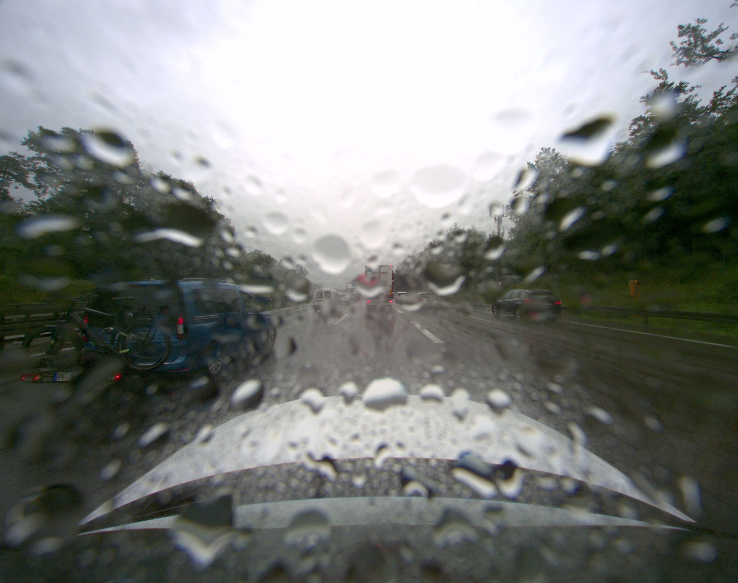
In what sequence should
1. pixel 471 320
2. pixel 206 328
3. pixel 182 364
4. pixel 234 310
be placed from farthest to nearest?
pixel 471 320 → pixel 234 310 → pixel 206 328 → pixel 182 364

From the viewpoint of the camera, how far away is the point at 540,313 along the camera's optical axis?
12.2 m

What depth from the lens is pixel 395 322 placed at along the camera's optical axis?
25.1m

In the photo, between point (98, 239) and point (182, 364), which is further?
point (98, 239)

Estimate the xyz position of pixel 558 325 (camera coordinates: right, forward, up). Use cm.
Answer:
(801, 1202, -154)

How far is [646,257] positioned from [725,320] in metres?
19.9

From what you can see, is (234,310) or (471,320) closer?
(234,310)

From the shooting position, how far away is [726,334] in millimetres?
9112

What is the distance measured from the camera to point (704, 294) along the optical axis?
12036mm

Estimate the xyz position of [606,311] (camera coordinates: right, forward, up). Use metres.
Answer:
(12.14, 14.45, -1.14)

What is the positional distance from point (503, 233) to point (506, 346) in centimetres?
5708

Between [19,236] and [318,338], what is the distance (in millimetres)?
48511

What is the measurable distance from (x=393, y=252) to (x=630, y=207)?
1608cm

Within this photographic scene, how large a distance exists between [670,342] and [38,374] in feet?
43.5

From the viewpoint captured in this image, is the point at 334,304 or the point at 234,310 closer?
the point at 234,310

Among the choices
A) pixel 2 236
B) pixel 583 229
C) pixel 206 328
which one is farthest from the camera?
pixel 2 236

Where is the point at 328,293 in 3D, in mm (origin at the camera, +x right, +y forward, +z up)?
(-3544, 21424, -316)

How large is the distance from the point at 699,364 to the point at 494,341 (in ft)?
13.1

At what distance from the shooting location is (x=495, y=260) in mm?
69811

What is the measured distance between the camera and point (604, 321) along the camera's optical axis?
45.7ft

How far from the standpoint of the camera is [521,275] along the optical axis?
2253 inches

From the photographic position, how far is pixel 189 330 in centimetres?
390

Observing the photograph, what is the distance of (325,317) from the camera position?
837 inches
